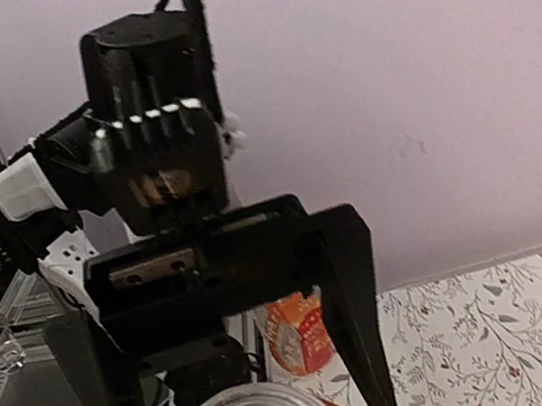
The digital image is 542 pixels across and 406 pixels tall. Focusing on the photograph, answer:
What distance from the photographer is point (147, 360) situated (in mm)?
181

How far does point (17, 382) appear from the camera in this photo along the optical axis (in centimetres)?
62.5

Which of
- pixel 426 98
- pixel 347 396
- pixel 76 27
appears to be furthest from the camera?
pixel 426 98

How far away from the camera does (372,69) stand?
20.56 inches

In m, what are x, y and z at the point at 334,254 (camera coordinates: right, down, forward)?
(0.024, 0.020, 0.166)

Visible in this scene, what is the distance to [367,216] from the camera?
637 mm

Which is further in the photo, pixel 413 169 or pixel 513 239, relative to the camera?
pixel 513 239

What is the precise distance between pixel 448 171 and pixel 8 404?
0.80 meters

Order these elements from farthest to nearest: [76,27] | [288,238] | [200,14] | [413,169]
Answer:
[413,169]
[76,27]
[288,238]
[200,14]

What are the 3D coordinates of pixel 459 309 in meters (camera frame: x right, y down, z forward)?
(0.272, 0.149, 0.573)

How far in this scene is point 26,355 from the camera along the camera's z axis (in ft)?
2.21

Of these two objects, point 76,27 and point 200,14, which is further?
point 76,27

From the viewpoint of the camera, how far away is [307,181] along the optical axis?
0.60 meters

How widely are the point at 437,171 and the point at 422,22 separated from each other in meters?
0.22

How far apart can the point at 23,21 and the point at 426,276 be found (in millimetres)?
713

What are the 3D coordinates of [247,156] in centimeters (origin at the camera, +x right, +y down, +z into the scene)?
(-3.1, -6.2, 57.4)

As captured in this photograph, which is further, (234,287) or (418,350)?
(418,350)

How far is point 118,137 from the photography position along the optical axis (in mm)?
105

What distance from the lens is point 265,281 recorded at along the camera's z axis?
181 millimetres

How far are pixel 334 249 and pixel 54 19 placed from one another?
461mm

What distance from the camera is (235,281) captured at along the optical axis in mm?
177

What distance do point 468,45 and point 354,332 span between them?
494 millimetres

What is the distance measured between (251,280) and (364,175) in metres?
0.45
